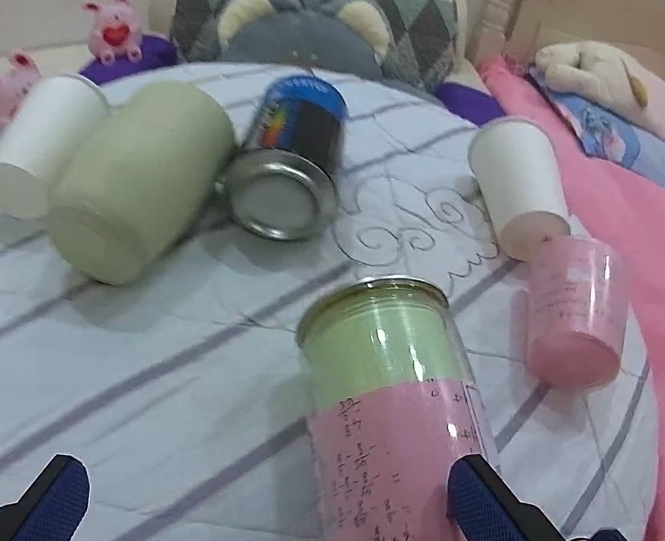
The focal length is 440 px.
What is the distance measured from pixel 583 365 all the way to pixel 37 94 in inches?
14.19

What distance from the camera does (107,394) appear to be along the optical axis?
16.5cm

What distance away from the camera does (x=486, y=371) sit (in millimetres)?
214

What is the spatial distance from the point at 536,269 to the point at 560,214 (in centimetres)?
4.7

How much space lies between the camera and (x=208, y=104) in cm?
22.2

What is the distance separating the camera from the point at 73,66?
95.9 centimetres

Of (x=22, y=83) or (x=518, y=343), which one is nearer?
(x=518, y=343)

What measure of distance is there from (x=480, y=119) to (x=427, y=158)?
53.6 cm

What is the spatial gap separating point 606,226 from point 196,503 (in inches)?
29.53

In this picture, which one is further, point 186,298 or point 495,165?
point 495,165

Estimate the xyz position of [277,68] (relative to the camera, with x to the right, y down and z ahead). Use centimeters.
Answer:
(-5.0, -21.5, 42.3)

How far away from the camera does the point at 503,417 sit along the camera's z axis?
19.7cm

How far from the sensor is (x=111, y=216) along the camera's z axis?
6.77 inches

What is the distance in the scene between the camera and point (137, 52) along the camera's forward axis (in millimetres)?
735

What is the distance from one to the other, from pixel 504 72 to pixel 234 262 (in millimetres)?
1098

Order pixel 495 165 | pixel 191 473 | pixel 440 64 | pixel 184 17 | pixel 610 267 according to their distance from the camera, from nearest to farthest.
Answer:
pixel 191 473, pixel 610 267, pixel 495 165, pixel 184 17, pixel 440 64

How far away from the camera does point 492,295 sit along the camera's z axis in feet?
0.831

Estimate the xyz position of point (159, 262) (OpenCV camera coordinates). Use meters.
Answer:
(-0.092, -0.006, 0.221)

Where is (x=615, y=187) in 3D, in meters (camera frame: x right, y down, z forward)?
(0.582, -0.187, 0.746)

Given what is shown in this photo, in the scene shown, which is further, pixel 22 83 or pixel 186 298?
pixel 22 83

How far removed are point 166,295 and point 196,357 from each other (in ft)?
0.131

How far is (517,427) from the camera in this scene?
0.194 metres

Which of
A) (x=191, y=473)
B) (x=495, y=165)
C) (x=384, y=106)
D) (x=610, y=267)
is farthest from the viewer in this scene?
(x=384, y=106)
